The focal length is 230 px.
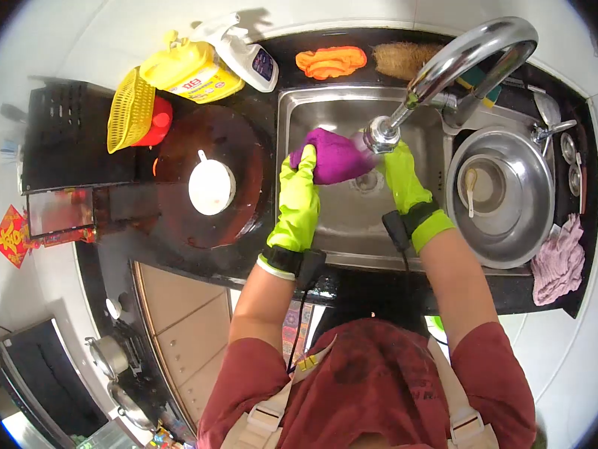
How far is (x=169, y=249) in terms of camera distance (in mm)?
607

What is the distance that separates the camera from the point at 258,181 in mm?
463

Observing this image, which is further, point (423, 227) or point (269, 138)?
point (269, 138)

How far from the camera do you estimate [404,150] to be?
15.03 inches

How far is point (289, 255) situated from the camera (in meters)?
0.370

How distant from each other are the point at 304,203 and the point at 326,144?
11.5 cm

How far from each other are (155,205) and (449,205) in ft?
2.590

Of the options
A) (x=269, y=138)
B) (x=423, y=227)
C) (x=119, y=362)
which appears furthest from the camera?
(x=119, y=362)

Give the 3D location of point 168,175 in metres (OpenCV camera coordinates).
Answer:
(-0.361, -0.139, 0.555)

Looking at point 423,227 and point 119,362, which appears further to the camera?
point 119,362

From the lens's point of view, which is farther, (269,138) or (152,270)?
(152,270)

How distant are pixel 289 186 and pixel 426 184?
419 millimetres

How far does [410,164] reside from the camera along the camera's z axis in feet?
1.227

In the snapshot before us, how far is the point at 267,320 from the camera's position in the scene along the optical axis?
340mm

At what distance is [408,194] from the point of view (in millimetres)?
358

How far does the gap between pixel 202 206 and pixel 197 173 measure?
2.72 inches

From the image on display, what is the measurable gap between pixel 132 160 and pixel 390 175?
0.773 meters

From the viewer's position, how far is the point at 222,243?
533 mm

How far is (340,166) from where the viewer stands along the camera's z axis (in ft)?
1.301

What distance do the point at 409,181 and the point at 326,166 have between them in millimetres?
147

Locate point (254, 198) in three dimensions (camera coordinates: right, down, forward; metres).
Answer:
(-0.094, -0.054, 0.475)

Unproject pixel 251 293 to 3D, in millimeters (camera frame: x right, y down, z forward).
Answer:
(-76, 111, 353)

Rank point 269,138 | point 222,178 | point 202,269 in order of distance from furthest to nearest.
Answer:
1. point 202,269
2. point 269,138
3. point 222,178
